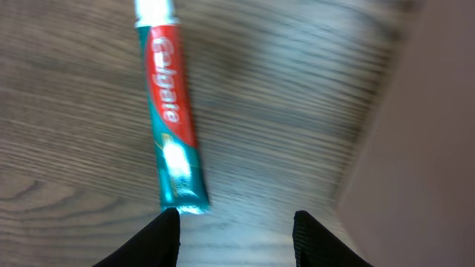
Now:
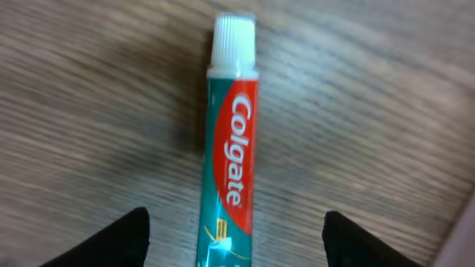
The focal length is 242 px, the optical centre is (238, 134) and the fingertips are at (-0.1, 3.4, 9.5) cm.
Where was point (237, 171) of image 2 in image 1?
[170, 95]
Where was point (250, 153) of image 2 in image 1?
[180, 80]
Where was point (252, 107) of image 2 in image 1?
[175, 46]
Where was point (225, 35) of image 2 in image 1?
out of view
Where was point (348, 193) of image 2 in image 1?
[271, 112]
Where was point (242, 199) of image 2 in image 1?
[179, 117]
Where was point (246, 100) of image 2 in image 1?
[166, 40]
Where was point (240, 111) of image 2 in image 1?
[164, 49]
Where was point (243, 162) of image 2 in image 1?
[175, 88]
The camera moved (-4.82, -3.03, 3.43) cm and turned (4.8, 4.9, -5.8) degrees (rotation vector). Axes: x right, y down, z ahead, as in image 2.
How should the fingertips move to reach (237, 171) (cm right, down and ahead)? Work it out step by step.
Same point in image 1: (170, 95)
Lens distortion: small
With the camera's turn undone = (170, 95) rotated by (-4.8, -4.9, 5.8) degrees = (151, 107)
Disparity in x = 151 - 237 = -86 px
Pixels from centre = 151 - 238 = -87 px
Depth = (focal length * move right - pixels from centre * move ahead) / disparity = (242 * (-4.82) - (-87) * 3.43) / (-86) = (-1166.44 - (-298.41)) / (-86) = -868.03 / (-86) = 10.1 cm
Right of the camera = (x - centre x) * depth / focal length = (237 - 238) * 10.1 / 242 = 0.0 cm
Down from the camera = (y - centre y) * depth / focal length = (171 - 134) * 10.1 / 242 = 1.5 cm
Offset = (right, down, depth) - fingertips = (0.0, 1.5, 10.1) - (-0.1, 3.4, 9.5) = (0.1, -1.9, 0.6) cm
Would the fingertips close on that exact spot? maybe
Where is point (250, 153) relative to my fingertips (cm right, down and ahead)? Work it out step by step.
Same point in image 1: (180, 80)
Lens distortion: small
With the camera's turn undone = (180, 80) rotated by (-4.8, -4.9, 5.8) degrees = (164, 93)
Disparity in x = 164 - 250 = -86 px
Pixels from centre = 164 - 238 = -74 px
Depth = (focal length * move right - pixels from centre * move ahead) / disparity = (242 * (-4.82) - (-74) * 3.43) / (-86) = (-1166.44 - (-253.82)) / (-86) = -912.62 / (-86) = 10.6 cm
Right of the camera = (x - centre x) * depth / focal length = (250 - 238) * 10.6 / 242 = 0.5 cm
Down from the camera = (y - centre y) * depth / focal length = (153 - 134) * 10.6 / 242 = 0.8 cm
Offset = (right, down, depth) - fingertips = (0.5, 0.8, 10.6) - (-0.1, 3.4, 9.5) = (0.6, -2.6, 1.1) cm
Would the fingertips close on that exact spot? no
